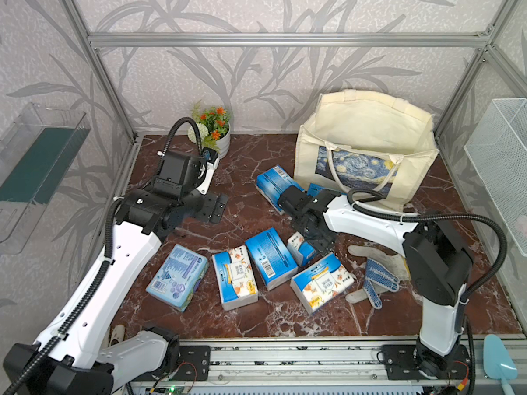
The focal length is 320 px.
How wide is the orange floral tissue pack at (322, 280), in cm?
8.3
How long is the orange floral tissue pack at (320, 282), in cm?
13.6
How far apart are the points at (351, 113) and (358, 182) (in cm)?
21.2
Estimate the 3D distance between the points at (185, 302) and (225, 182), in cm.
40.5
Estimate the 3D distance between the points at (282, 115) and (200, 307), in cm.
70.9
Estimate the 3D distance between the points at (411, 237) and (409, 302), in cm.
44.8
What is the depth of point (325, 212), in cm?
63.8
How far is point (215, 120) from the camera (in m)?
1.048
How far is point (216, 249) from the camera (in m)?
0.935
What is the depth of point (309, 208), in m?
0.665
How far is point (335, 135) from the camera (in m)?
1.045
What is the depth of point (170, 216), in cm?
50.0
